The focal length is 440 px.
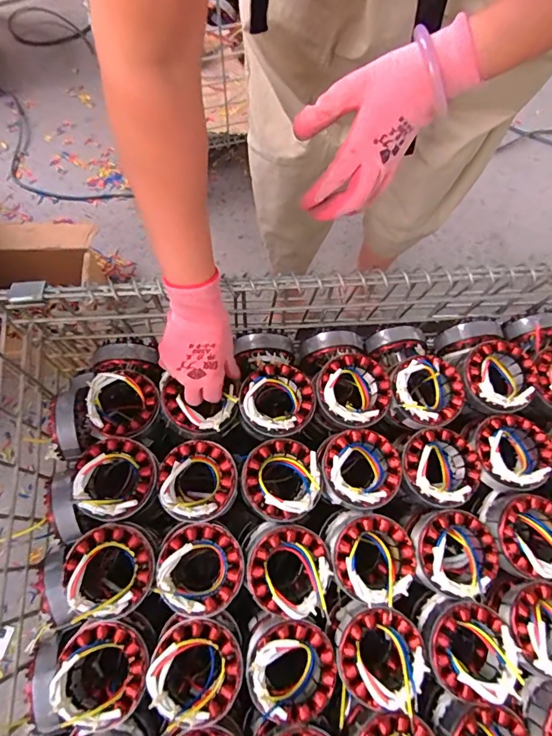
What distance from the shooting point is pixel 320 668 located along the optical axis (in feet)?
1.419

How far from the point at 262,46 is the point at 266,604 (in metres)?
0.586

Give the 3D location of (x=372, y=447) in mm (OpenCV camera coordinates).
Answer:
(110, 91, 504)

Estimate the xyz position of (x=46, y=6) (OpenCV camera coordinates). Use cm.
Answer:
(-65.8, -103.8, 127.4)

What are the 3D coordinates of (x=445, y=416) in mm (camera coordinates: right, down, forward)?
(196, 56, 513)

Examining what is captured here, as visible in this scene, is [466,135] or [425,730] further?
[466,135]

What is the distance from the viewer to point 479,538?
0.473 m

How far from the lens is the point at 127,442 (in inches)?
19.30

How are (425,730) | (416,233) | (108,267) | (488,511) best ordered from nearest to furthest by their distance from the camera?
1. (425,730)
2. (488,511)
3. (416,233)
4. (108,267)

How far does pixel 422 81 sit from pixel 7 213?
40.79 inches

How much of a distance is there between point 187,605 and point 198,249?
0.340m

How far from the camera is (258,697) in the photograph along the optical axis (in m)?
0.407

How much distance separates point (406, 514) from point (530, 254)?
858mm

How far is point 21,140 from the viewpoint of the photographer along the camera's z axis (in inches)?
44.40

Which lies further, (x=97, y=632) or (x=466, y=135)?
(x=466, y=135)

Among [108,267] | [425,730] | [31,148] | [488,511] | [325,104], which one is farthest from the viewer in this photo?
[31,148]

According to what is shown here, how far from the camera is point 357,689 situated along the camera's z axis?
0.421m

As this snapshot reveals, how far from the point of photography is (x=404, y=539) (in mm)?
466

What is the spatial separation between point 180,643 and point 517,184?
4.283ft

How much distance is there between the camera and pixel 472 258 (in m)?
1.084

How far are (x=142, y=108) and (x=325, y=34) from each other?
26.7cm

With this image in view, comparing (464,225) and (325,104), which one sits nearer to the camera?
(325,104)

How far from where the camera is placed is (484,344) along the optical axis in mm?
537
